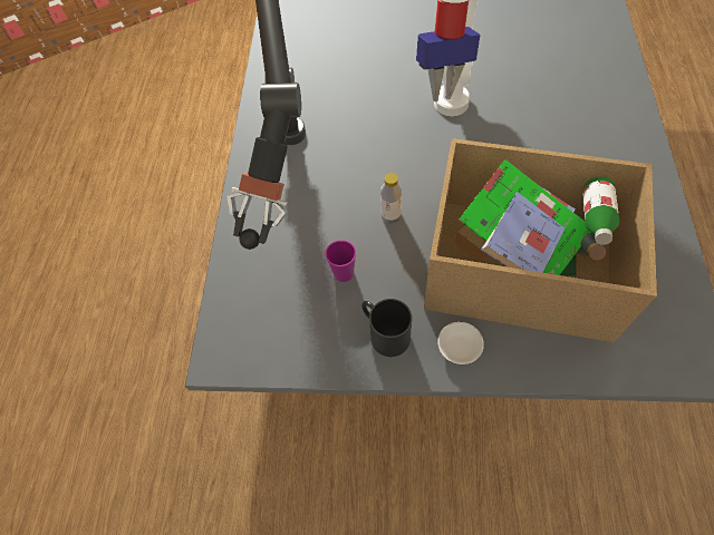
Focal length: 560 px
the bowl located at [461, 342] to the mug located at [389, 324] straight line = 0.16m.
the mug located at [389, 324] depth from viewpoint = 1.21m.
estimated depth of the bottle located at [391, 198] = 1.26m.
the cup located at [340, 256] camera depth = 1.26m.
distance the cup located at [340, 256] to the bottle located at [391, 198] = 0.17m.
